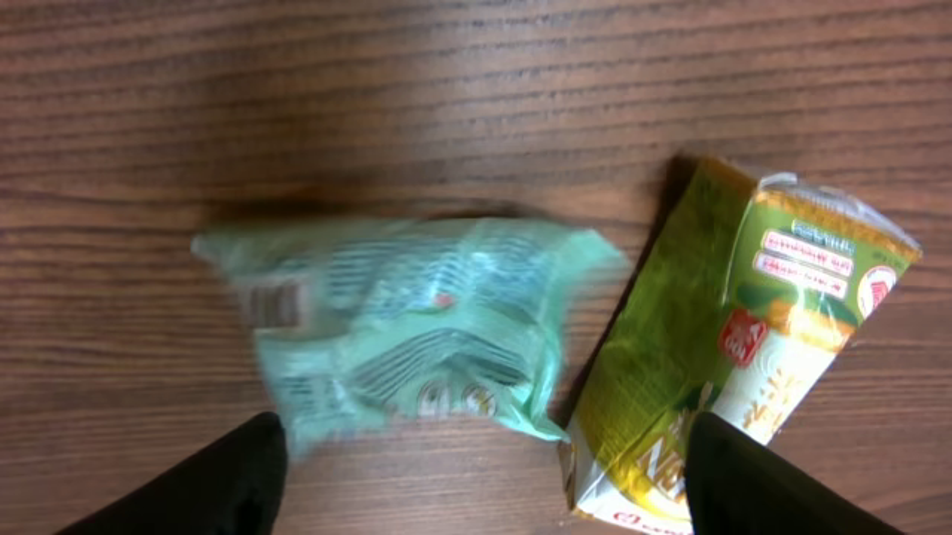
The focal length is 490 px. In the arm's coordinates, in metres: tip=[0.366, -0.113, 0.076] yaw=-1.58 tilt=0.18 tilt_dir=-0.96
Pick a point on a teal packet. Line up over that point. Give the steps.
Teal packet: at (405, 311)
Spot straight below the gripper: (449, 327)
Error right in the image ≈ -0.012 m
Error up in the image ≈ 0.007 m
Image right, in the arm's axes = (cos(yaw), sin(yaw)) = (cos(-1.58), sin(-1.58)) = (-0.009, -1.000)
Image up, in the arm's axes = (-sin(yaw), cos(yaw)) = (1.000, -0.009)
Move = error right × image right + error up × image up = -0.012 × (-0.009, -1.000) + 0.007 × (1.000, -0.009) = (0.007, 0.012) m
Goal = tip + move = (0.366, -0.113) + (0.007, 0.012) = (0.373, -0.101) m
Distance to move = √(0.007² + 0.012²) = 0.014 m
Lined up before the move (within 0.02 m)? 0.014 < 0.02, so yes
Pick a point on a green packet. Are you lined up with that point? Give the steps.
Green packet: at (778, 262)
Spot straight below the gripper: (449, 327)
Error right in the image ≈ 0.084 m
Error up in the image ≈ 0.025 m
Image right, in the arm's axes = (cos(yaw), sin(yaw)) = (cos(-1.58), sin(-1.58)) = (-0.009, -1.000)
Image up, in the arm's axes = (-sin(yaw), cos(yaw)) = (1.000, -0.009)
Move = error right × image right + error up × image up = 0.084 × (-0.009, -1.000) + 0.025 × (1.000, -0.009) = (0.024, -0.084) m
Goal = tip + move = (0.366, -0.113) + (0.024, -0.084) = (0.390, -0.197) m
Distance to move = √(0.024² + (-0.084)²) = 0.087 m
Lined up (within 0.02 m)? 0.087 ≥ 0.02, so no
